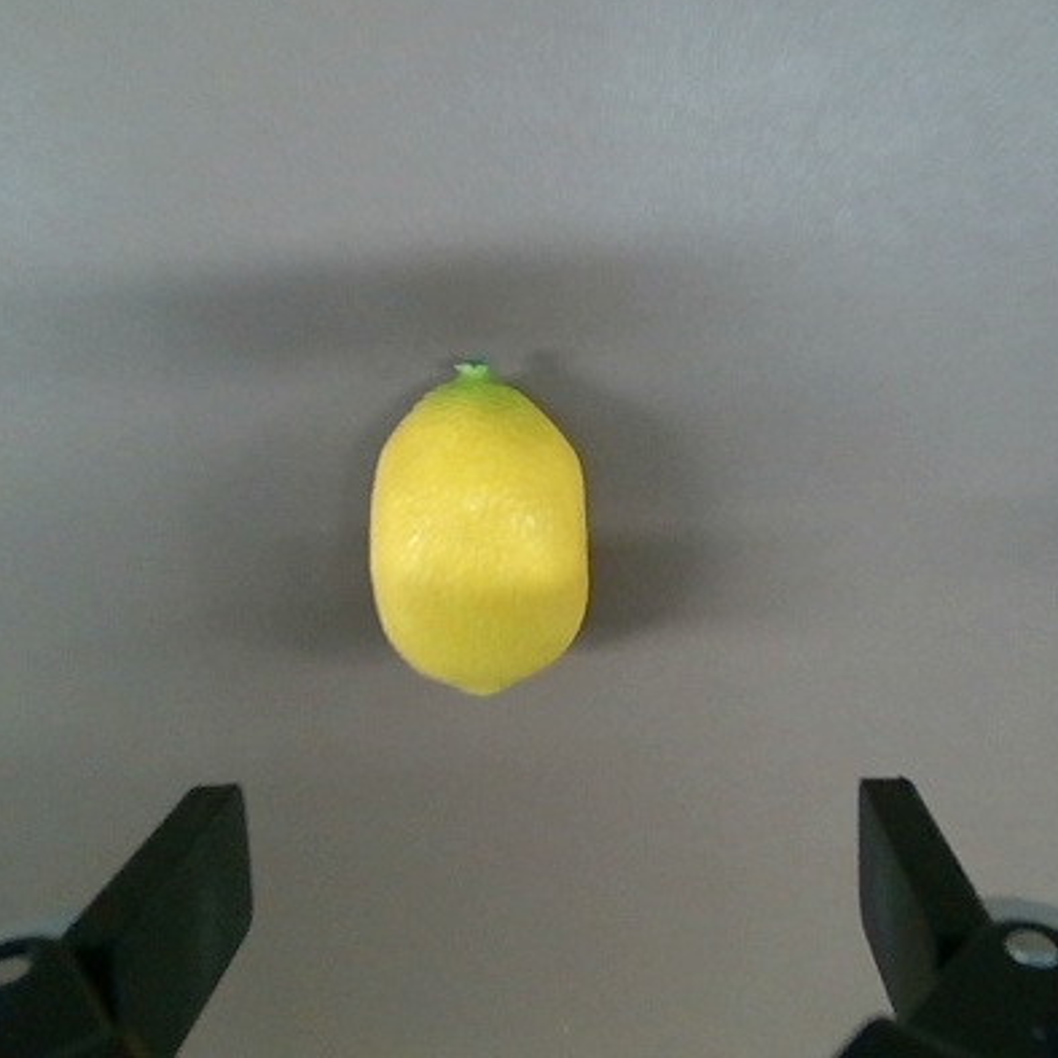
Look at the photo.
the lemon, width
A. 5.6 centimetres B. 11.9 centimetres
A. 5.6 centimetres
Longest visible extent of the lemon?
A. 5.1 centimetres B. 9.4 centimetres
B. 9.4 centimetres
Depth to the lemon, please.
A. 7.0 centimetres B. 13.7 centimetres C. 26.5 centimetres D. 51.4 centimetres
C. 26.5 centimetres
